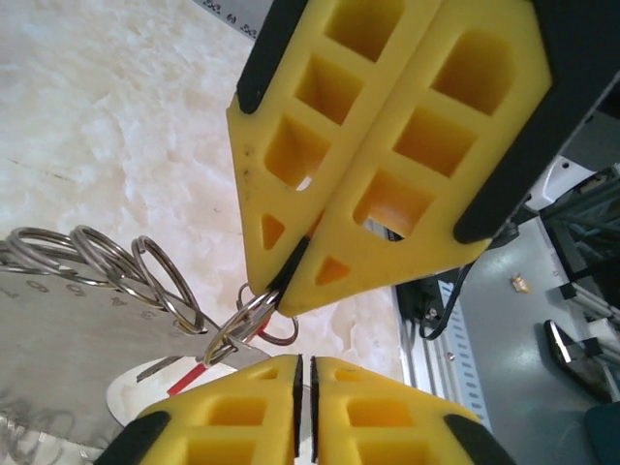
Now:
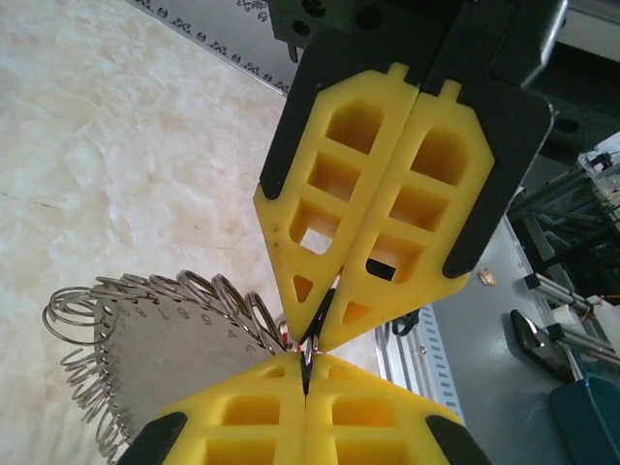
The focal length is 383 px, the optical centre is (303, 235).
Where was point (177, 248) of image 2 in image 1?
[194, 230]
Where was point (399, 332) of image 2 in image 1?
[426, 336]
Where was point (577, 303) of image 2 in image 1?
[616, 318]
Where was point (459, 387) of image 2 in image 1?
[488, 399]
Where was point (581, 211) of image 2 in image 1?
[617, 223]
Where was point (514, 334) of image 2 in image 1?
[548, 346]
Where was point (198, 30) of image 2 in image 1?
[228, 12]
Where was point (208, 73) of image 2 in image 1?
[236, 53]
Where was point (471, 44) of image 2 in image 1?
moved
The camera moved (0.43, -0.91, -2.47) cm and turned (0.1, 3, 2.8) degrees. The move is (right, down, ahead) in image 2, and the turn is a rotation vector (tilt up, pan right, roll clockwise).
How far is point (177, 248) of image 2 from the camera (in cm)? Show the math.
Same point in image 1: (194, 230)
Lens distortion: small
Corrected for the turn = (194, 230) rotated by (-0.1, -3, -2.8) degrees = (172, 237)
Shift in y = 237 − 248 = -11 px
Pixels from centre = 237 − 235 = 2 px
Depth = (focal length × move down − pixels from centre × move ahead) ÷ shift = (383 × (-0.91) − 2 × (-2.47)) ÷ (-11) = (-348.53 − (-4.94)) ÷ (-11) = -343.59 ÷ (-11) = 31.2 cm
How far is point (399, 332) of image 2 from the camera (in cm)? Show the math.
Same point in image 1: (426, 336)
Lens distortion: small
Corrected for the turn = (426, 336) rotated by (-0.1, -3, -2.8) degrees = (409, 330)
Shift in x = 409 − 399 = 10 px
Pixels from centre = 409 − 303 = 106 px
Depth = (focal length × move right − pixels from centre × move ahead) ÷ shift = (383 × 0.43 − 106 × (-2.47)) ÷ 10 = (164.69 − (-261.82)) ÷ 10 = 426.51 ÷ 10 = 42.7 cm
